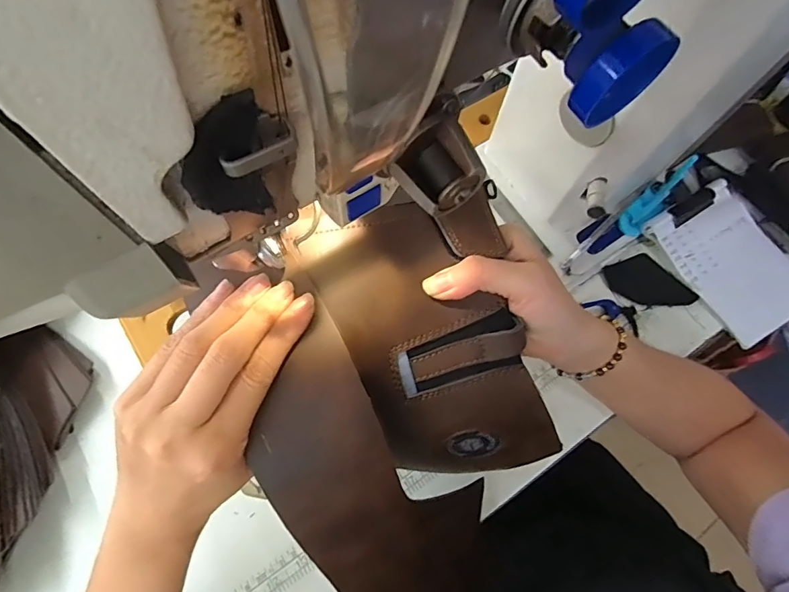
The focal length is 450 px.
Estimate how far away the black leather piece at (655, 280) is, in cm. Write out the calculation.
Edges: (600, 271), (699, 297)
Real size ≈ 10.1 cm
Apparent size = sqrt((699 - 600)^2 + (297 - 271)^2) = 102 px
Distance from the camera = focal length * real size / apparent size = 450 * 10.1 / 102 = 44.6 cm
